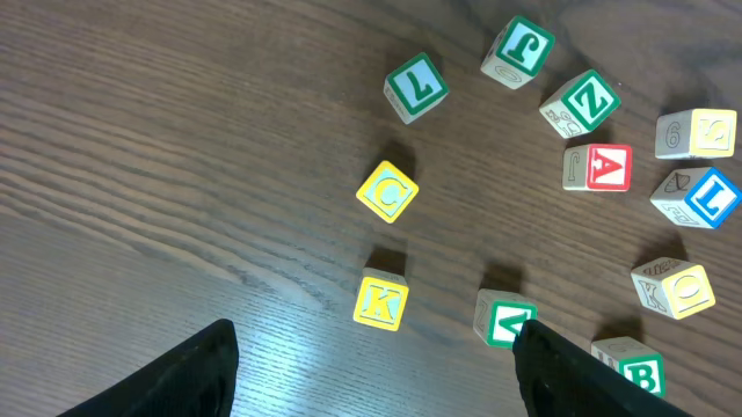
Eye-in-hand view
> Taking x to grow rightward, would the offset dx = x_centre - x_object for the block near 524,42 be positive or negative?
Negative
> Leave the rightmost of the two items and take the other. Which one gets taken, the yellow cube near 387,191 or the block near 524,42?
The yellow cube
